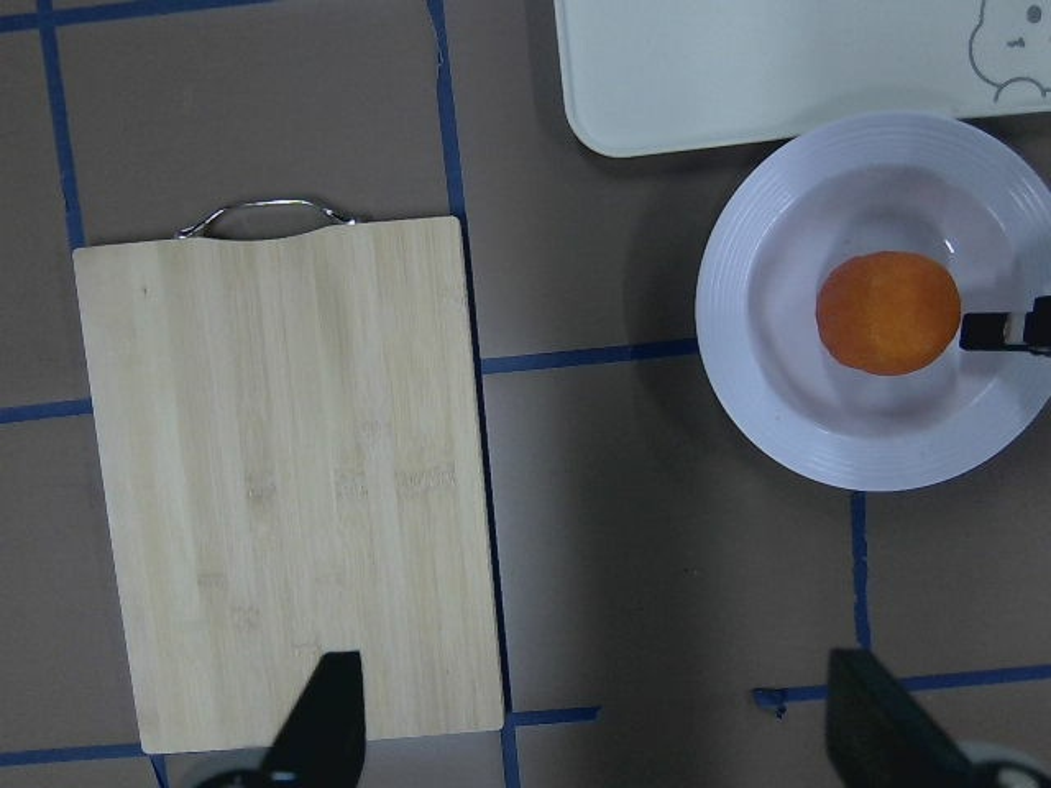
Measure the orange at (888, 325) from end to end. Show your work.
Actual span: about 6.8 cm
Edges: (888, 251), (888, 375)
Apparent span = 375 - 251 = 124 px
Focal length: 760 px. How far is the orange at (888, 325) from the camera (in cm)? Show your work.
Depth = focal length * actual span / apparent span = 760 * 6.8 / 124 = 41.7 cm
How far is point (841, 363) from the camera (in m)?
0.458
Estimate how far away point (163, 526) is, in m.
0.488
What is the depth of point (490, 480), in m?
0.497
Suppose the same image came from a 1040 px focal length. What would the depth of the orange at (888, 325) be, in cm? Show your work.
Depth = focal length * actual span / apparent span = 1040 * 6.8 / 124 = 57.0 cm
